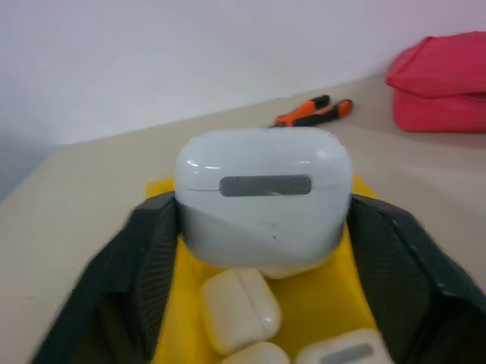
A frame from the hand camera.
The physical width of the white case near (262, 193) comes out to 51 millimetres.
